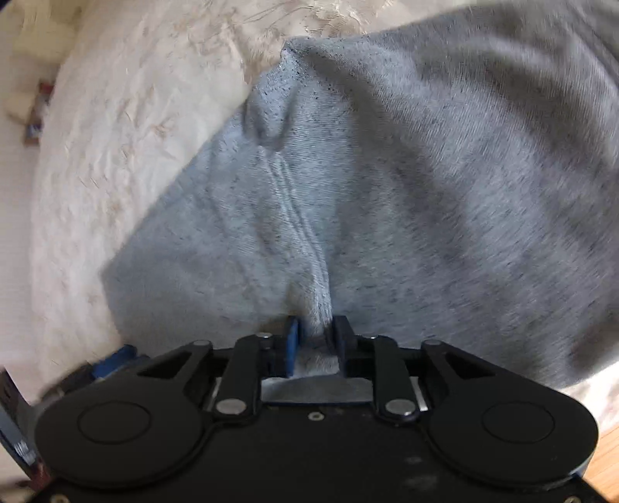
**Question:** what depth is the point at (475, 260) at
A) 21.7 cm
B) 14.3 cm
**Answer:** B) 14.3 cm

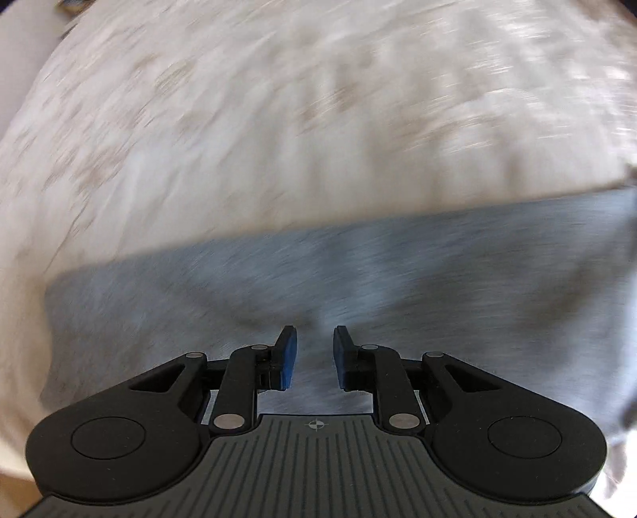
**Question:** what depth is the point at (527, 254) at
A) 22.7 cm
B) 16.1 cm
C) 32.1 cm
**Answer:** B) 16.1 cm

